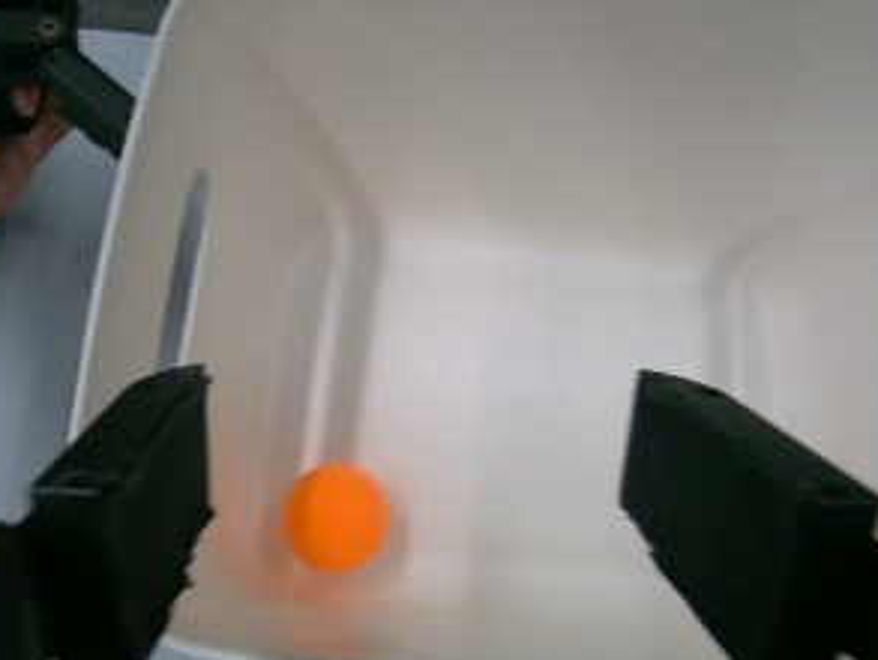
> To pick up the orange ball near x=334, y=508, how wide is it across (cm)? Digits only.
3.9
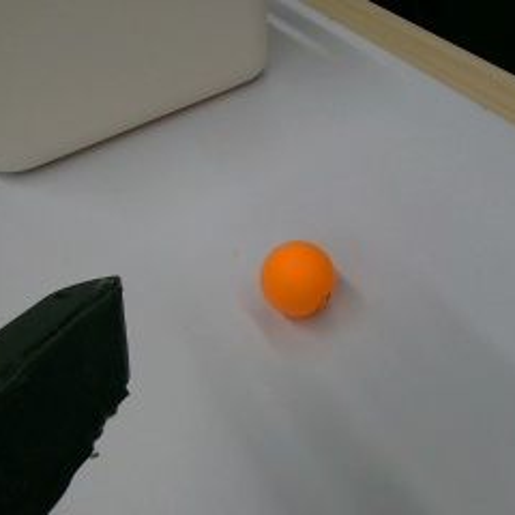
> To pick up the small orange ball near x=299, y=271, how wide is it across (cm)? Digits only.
3.7
